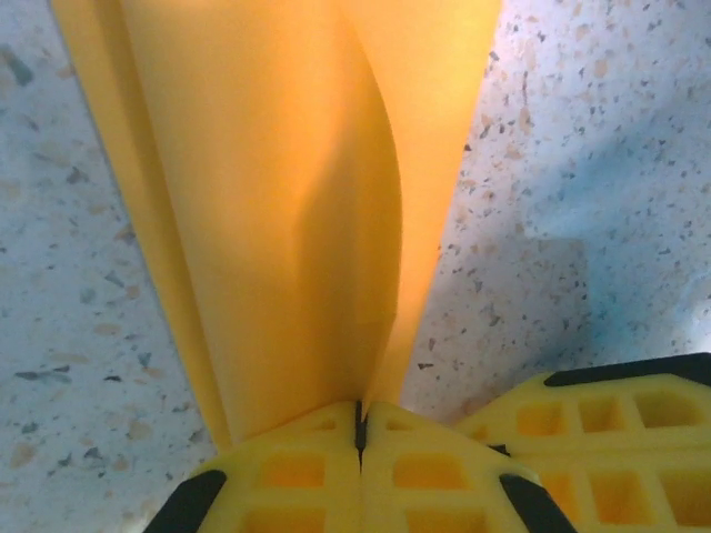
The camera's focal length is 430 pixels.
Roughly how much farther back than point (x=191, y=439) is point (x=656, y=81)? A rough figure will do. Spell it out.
three centimetres

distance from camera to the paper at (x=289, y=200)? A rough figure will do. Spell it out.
seven centimetres

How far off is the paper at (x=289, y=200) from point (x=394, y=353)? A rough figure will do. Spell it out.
four centimetres

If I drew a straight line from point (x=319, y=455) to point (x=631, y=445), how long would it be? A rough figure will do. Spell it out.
six centimetres

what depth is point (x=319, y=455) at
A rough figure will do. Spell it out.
seven centimetres

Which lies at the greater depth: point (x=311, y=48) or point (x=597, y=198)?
point (x=597, y=198)

